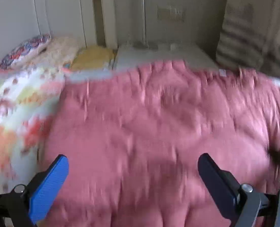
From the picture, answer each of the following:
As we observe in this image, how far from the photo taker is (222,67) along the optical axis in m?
0.754

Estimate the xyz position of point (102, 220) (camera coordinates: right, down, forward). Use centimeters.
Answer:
(-3.2, 9.6, 11.4)

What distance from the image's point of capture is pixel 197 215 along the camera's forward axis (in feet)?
0.385

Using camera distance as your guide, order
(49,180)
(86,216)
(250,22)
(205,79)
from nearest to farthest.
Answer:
(49,180)
(86,216)
(205,79)
(250,22)

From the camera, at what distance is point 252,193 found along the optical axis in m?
0.058

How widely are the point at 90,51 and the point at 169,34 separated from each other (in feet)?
1.688

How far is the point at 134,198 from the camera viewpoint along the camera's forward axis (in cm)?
13.3

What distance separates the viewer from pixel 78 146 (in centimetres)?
16.1

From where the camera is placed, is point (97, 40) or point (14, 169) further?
point (97, 40)

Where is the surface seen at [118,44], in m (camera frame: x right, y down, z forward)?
(-0.136, -0.452, 0.948)

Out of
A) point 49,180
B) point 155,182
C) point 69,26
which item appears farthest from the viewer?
point 69,26

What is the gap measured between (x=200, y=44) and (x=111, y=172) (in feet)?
3.579

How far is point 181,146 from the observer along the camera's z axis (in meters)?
0.174

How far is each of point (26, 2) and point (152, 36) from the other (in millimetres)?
915

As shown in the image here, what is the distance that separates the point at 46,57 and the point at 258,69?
1040 mm

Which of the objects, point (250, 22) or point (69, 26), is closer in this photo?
point (250, 22)

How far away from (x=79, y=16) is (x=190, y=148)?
98.7 cm

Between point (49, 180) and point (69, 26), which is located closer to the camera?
point (49, 180)

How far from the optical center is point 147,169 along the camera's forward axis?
0.155 m

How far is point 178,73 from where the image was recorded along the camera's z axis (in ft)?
1.008

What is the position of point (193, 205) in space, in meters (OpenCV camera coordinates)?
(0.053, 0.088, 0.126)

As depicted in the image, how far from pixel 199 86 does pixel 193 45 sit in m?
0.819

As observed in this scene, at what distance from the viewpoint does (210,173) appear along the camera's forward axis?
91 mm
